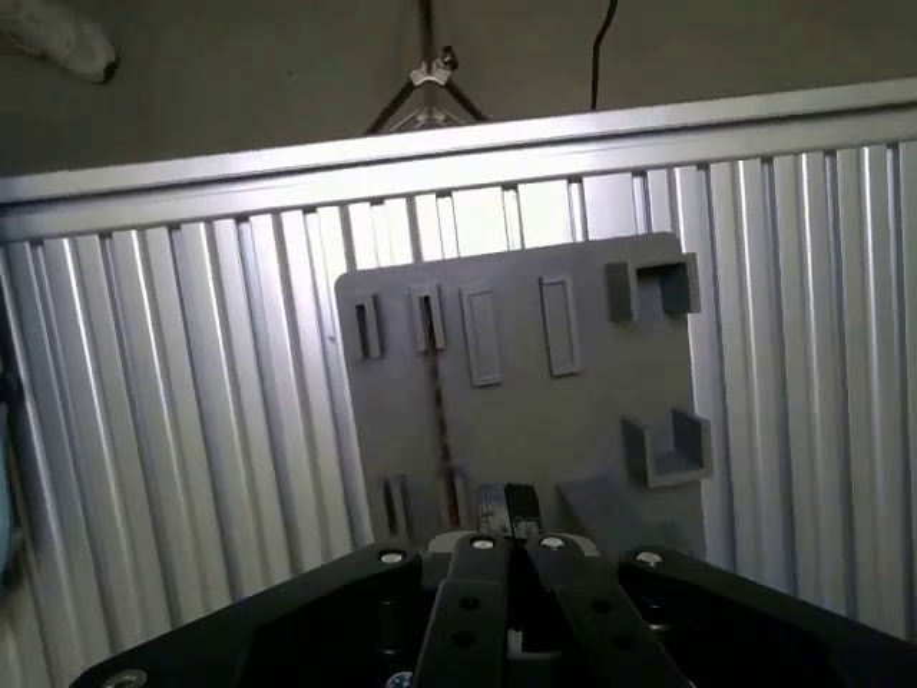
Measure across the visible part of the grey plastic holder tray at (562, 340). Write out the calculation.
Real span ~ 20.5 cm
Opposite edges: (355, 419), (691, 392)
Span in the image = sqrt((691 - 355)**2 + (419 - 392)**2) = 337 px
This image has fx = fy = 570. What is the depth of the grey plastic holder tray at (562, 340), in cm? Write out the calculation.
Distance = focal length * real span / span in the image = 570 * 20.5 / 337 = 34.7 cm
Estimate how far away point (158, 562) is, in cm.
34.7
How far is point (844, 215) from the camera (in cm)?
34.7
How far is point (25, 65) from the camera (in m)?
1.04
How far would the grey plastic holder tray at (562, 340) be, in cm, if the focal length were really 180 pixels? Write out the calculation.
Distance = focal length * real span / span in the image = 180 * 20.5 / 337 = 10.9 cm
